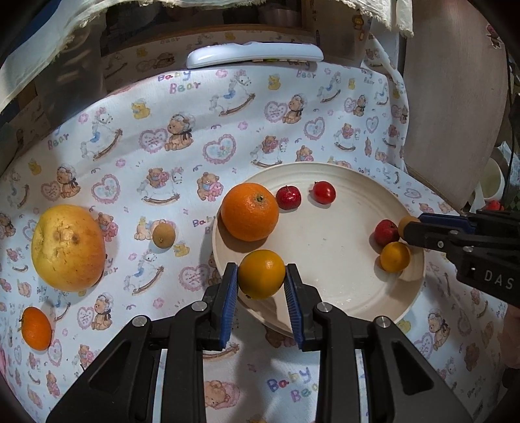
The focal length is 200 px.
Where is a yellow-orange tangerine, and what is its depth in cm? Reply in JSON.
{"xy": [262, 277], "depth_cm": 10.2}
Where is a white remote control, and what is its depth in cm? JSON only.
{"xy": [253, 55], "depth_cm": 14.0}
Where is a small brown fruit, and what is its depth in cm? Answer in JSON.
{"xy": [163, 235], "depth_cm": 17.2}
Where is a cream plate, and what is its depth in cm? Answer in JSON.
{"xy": [325, 260], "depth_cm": 16.2}
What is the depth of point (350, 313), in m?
0.127
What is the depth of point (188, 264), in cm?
17.1
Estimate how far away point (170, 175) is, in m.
0.192
